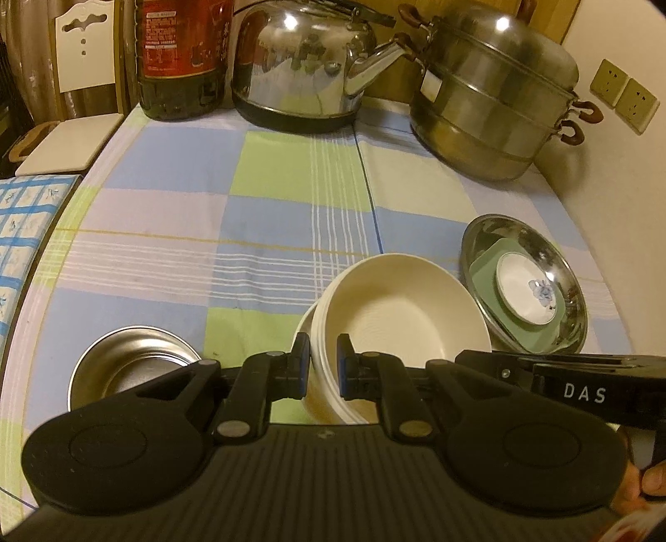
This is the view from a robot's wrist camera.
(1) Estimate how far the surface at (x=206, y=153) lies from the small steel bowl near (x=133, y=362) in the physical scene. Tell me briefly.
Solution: roughly 289 mm
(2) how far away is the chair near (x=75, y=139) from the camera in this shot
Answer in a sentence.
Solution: The depth is 843 mm.
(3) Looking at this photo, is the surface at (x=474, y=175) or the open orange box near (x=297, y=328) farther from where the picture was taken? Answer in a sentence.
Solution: There isn't an open orange box in this view.
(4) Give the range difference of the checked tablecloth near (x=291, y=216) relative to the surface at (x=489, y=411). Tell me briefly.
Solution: By about 289 mm.
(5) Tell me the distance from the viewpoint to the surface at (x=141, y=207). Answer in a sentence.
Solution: The camera is 311 mm from the surface at (x=141, y=207).
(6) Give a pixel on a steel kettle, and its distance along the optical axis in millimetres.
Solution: (x=304, y=62), 372 mm
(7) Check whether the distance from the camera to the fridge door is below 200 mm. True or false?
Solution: I can't tell, because I don't see any fridge door.
